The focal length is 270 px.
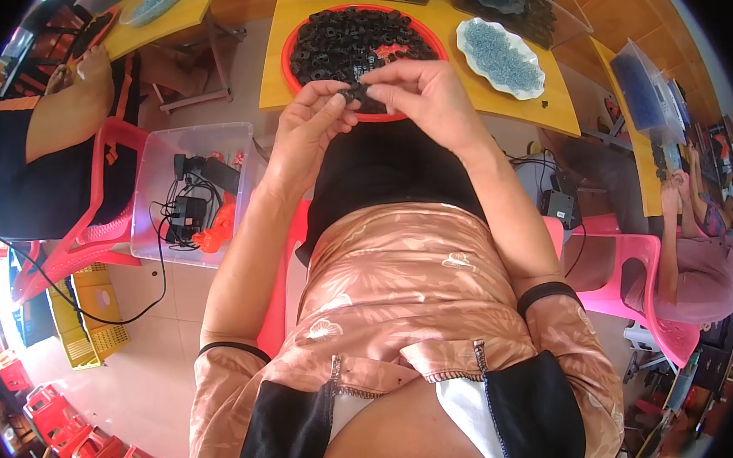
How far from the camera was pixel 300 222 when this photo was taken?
17.18 inches

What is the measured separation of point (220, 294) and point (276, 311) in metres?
0.09

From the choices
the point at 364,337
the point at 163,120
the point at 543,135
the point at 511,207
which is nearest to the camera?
the point at 364,337

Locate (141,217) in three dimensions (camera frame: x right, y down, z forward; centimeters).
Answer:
(-53.5, -3.6, 45.9)

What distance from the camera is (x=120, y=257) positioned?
70.1 centimetres

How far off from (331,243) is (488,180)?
21.5cm

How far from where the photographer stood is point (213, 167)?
55.4 cm

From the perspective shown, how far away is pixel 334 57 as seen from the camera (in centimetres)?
31.7

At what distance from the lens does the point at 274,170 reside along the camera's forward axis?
25.7 centimetres

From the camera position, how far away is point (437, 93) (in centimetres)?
21.0

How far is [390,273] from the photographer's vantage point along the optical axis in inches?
10.61

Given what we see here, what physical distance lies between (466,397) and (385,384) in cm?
6.2

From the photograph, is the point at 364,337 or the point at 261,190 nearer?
the point at 364,337

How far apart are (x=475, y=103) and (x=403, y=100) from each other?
22.2 centimetres

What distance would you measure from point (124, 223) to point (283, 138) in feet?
1.97

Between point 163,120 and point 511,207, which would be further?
point 163,120

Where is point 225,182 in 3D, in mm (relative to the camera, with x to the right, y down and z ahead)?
(-332, -113, 553)

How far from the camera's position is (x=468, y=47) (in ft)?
1.13

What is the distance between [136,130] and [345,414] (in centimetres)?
74.5

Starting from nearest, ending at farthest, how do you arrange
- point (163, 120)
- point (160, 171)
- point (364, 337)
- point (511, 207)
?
point (364, 337) → point (511, 207) → point (160, 171) → point (163, 120)

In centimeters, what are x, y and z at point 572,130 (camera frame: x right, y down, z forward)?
(42.3, -20.9, 38.9)

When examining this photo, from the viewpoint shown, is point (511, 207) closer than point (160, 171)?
Yes

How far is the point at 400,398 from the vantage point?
0.17m
